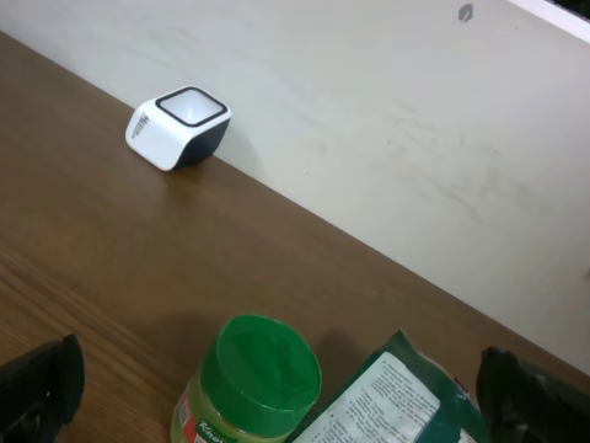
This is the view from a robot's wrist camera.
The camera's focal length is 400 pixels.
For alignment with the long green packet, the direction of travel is right.
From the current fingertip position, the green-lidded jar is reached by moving 0.002 m left, 0.091 m down and 0.089 m forward.
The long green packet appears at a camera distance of 0.274 m.
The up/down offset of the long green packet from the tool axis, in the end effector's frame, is 0.156 m down.
